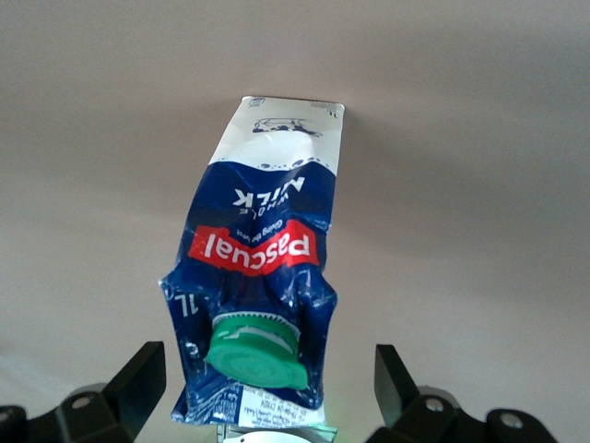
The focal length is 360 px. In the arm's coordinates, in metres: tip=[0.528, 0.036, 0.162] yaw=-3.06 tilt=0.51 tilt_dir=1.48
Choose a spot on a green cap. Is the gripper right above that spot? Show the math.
Green cap: pixel (254, 348)
Spot straight below the gripper: (273, 352)
Gap right in the image ≈ 0.000 m
Gap up in the image ≈ 0.048 m
Image right, in the arm's axes = (cos(yaw), sin(yaw)) = (cos(-3.06), sin(-3.06)) = (-0.997, -0.082)
Image up, in the arm's axes = (-sin(yaw), cos(yaw)) = (0.082, -0.997)
Move = gap right * image right + gap up * image up = 0.000 * (-0.997, -0.082) + 0.048 * (0.082, -0.997) = (0.004, -0.048) m
New position = tip + move = (0.528, 0.036) + (0.004, -0.048) = (0.532, -0.012) m
Length of the move = sqrt(0.004^2 + (-0.048)^2) = 0.048 m
Lined up (within 0.02 m)? 0.048 >= 0.02, so no
